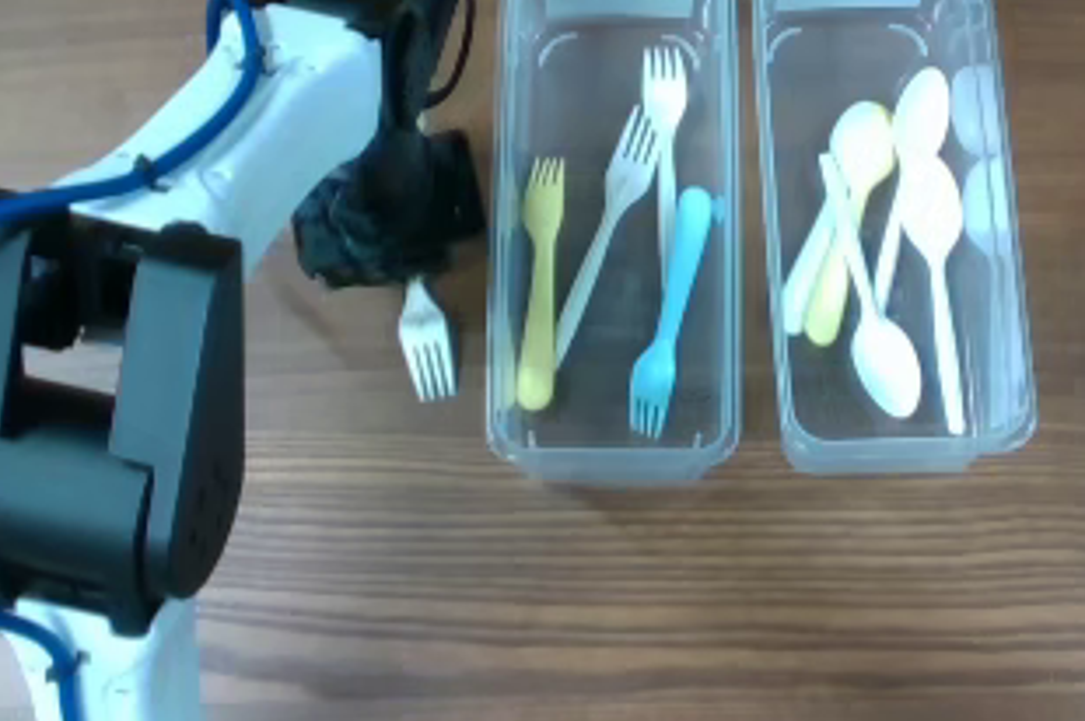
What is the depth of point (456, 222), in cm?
84.2
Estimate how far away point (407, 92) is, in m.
0.71
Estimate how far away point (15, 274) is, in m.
0.50
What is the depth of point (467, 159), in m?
0.86
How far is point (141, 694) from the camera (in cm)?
57.7
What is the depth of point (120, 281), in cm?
52.9
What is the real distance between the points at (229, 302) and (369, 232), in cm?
31.8
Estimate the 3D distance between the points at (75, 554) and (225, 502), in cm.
5.4
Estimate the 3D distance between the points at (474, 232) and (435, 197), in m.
0.03
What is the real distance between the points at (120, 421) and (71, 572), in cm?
5.9
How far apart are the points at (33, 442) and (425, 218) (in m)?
0.34
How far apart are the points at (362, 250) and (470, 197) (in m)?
0.06
